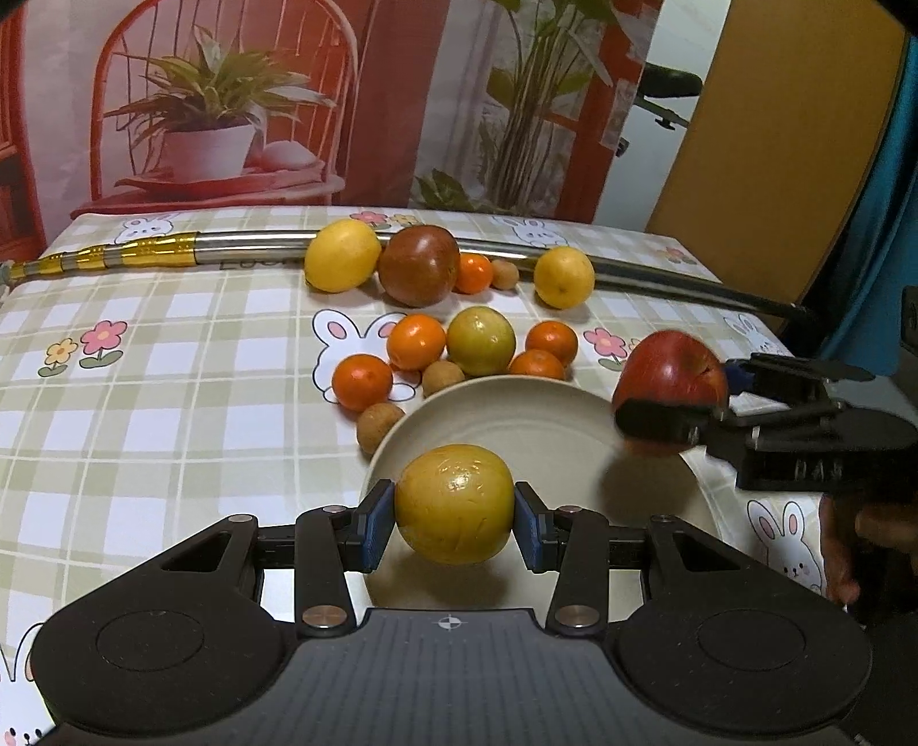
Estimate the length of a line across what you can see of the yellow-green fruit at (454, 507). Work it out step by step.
True span ≈ 4.1 cm
Endpoints: (454, 445), (454, 564)
Span in the image = 564 - 445 = 119 px
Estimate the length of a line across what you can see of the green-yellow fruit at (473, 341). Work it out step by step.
True span ≈ 4.4 cm
Endpoints: (446, 345), (514, 336)
Span in the image = √((514 - 446)² + (345 - 336)²) = 69 px
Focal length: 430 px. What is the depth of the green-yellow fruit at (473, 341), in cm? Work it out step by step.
Distance from the camera = focal length × true span / span in the image = 430 × 4.4 / 69 = 27.4 cm
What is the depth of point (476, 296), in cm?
35.8
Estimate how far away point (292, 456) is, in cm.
21.3
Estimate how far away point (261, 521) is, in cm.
18.3
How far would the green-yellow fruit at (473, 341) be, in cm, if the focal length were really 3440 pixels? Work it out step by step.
Distance from the camera = focal length × true span / span in the image = 3440 × 4.4 / 69 = 219.4 cm
